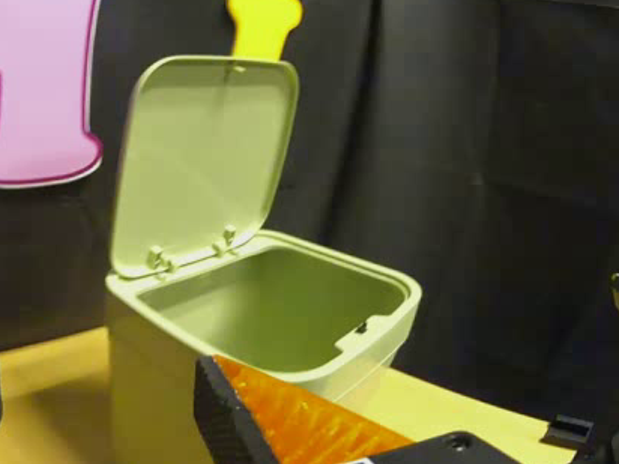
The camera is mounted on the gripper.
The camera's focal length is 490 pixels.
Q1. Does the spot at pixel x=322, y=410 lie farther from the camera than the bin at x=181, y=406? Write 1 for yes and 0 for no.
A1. 0

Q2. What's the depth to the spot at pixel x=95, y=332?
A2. It's roughly 0.619 metres from the lens.

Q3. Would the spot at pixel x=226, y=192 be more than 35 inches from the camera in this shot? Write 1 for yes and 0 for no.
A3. 0

